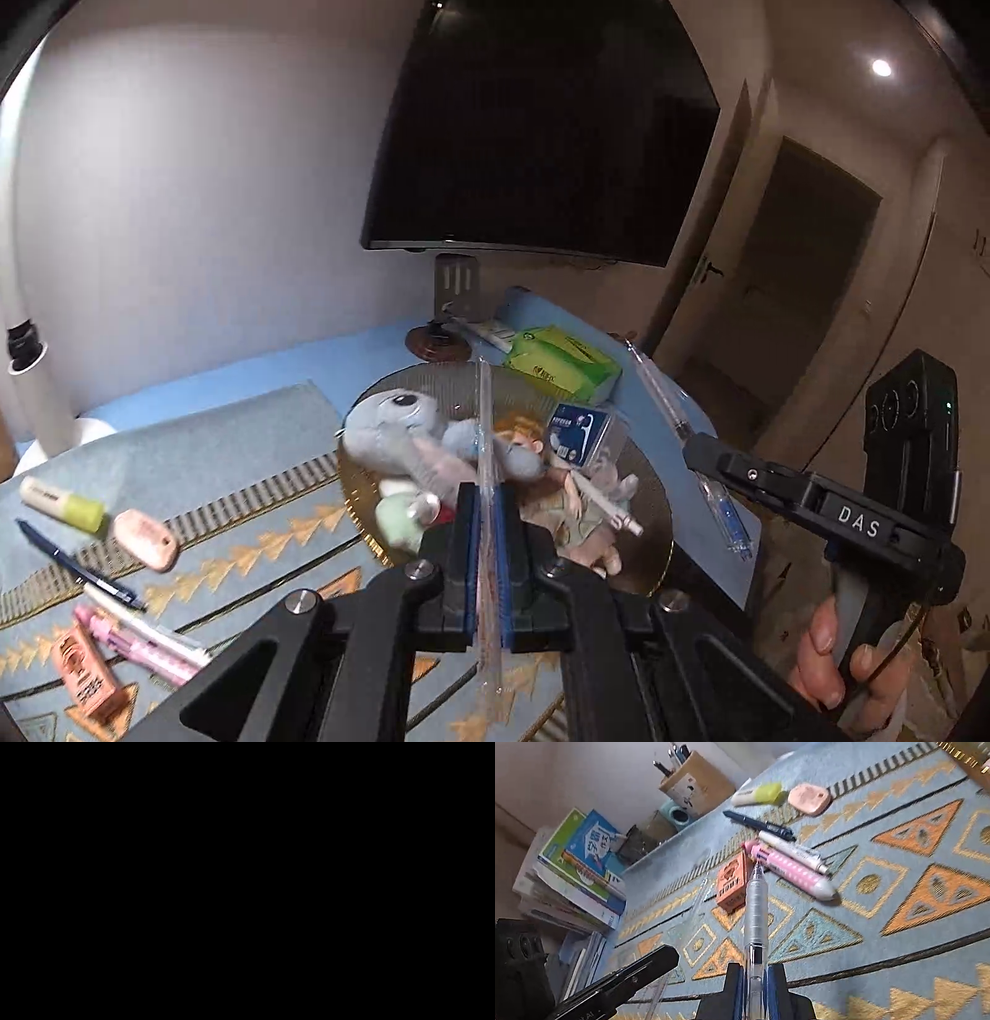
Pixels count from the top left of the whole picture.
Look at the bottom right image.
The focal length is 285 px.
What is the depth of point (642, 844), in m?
0.57
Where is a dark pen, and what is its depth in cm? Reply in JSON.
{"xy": [759, 824], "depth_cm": 32.2}
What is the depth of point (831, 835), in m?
0.25
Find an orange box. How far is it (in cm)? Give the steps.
Position in the image: (733, 880)
Opposite edges: (726, 912), (738, 854)
Apparent size = √((738 - 726)² + (912 - 854)²) = 59 px
True size ≈ 6.6 cm
Depth = focal length × true size / apparent size = 285 × 6.6 / 59 = 31.9 cm
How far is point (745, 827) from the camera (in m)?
0.35
